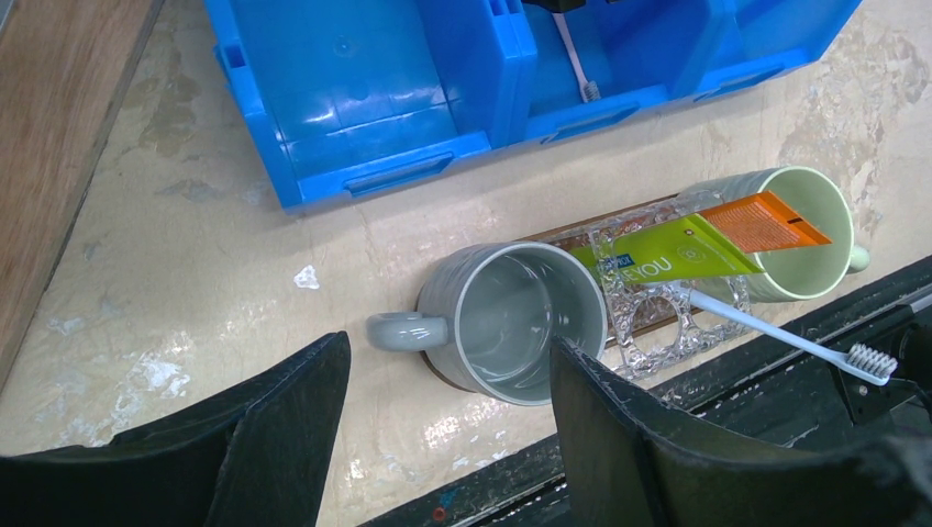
The forward offset of the grey mug from the gripper's fingertips along the gripper's pointing direction is 13.1 cm.
In the comparison of the lime-green tube and the wooden board at pixel (73,43), the gripper's nearest is the lime-green tube.
In the photo, the grey mug is found to the right of the gripper.
